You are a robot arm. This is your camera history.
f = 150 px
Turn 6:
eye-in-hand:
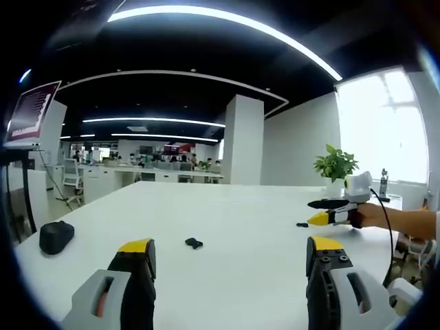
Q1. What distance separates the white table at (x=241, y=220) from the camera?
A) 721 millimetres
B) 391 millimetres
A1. B

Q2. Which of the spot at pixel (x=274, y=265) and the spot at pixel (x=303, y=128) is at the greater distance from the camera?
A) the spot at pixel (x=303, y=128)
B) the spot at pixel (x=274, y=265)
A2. A

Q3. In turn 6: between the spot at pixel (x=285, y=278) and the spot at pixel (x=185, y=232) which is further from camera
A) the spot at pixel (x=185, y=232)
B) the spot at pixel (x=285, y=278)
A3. A

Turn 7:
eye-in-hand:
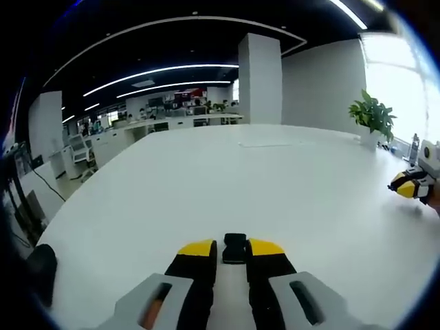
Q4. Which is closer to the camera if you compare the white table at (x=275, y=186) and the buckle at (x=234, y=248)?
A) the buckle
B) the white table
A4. A

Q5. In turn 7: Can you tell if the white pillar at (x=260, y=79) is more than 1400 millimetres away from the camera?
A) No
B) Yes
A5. B

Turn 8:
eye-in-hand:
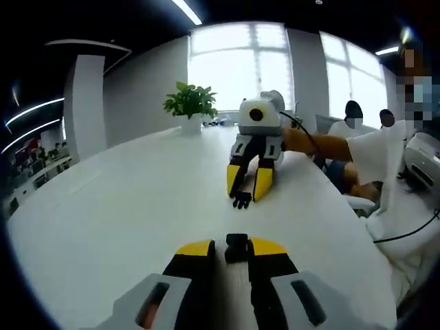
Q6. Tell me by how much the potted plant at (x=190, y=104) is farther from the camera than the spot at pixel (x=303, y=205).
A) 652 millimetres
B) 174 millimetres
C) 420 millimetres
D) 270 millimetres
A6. A

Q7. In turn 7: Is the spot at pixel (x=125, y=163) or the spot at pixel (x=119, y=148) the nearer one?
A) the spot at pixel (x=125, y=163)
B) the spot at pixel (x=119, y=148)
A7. A

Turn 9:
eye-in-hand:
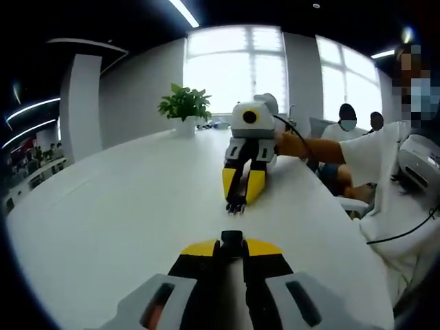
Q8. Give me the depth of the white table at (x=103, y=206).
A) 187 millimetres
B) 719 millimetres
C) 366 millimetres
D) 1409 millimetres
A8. A

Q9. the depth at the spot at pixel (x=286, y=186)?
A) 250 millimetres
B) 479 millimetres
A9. A

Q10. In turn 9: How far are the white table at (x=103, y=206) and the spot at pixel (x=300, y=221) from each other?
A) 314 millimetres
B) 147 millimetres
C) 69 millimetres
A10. A

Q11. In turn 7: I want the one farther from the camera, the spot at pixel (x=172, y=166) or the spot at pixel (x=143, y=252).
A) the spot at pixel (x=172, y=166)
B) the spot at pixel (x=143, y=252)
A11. A

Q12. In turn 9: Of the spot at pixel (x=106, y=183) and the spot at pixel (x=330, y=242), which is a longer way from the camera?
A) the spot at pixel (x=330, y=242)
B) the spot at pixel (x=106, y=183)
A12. B

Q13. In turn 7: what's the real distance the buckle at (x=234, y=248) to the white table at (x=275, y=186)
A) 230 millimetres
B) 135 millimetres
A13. B

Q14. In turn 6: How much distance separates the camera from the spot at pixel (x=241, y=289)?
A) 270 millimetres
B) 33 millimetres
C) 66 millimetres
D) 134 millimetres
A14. D

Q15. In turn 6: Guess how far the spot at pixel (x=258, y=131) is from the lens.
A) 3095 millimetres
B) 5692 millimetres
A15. A

